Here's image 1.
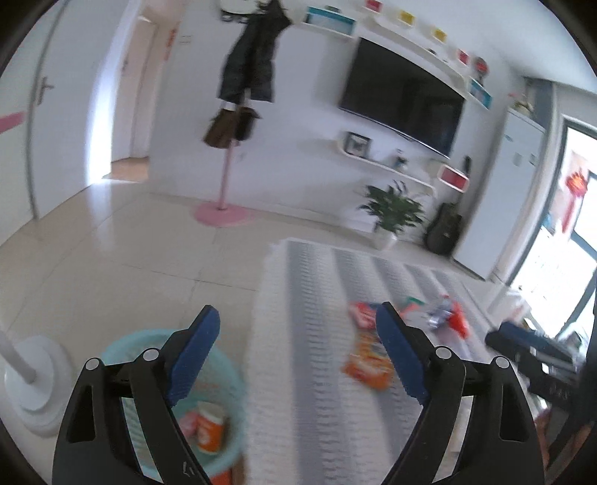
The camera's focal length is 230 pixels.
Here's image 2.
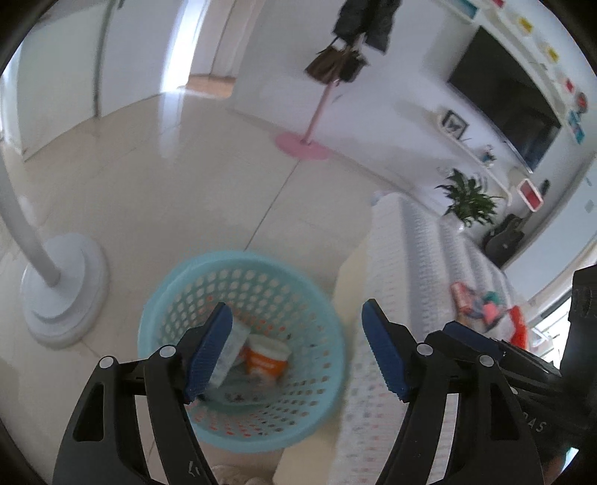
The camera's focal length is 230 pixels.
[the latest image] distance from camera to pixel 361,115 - 137 cm
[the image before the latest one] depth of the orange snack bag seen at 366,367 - 31 cm
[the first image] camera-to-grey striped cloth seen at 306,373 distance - 29 cm
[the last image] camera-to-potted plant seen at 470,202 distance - 122 cm
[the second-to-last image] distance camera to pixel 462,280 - 69 cm
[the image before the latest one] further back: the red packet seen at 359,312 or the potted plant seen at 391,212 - the potted plant
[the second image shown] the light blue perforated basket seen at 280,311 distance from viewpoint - 39 cm
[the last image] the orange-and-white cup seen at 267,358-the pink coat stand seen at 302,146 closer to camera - the orange-and-white cup
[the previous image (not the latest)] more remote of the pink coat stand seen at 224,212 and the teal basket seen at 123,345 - the pink coat stand
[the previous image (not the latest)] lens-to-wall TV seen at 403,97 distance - 133 cm
